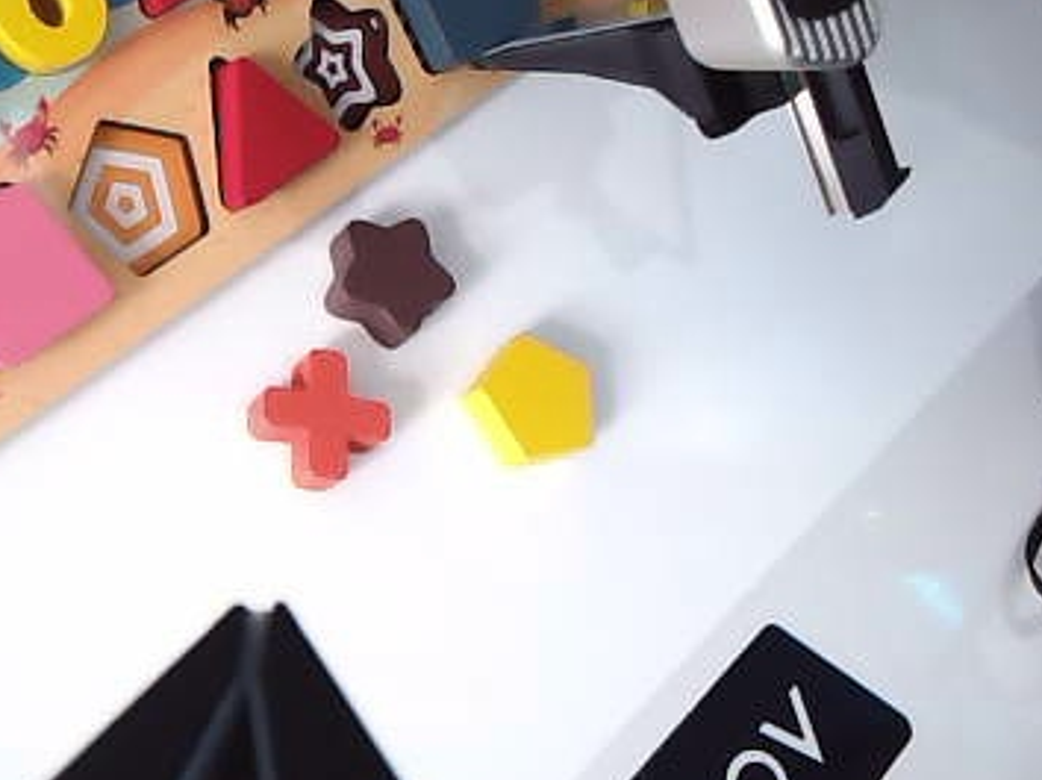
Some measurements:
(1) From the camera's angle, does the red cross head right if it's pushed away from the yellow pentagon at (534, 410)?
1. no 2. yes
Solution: 1. no
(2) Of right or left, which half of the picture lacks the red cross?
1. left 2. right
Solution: 2. right
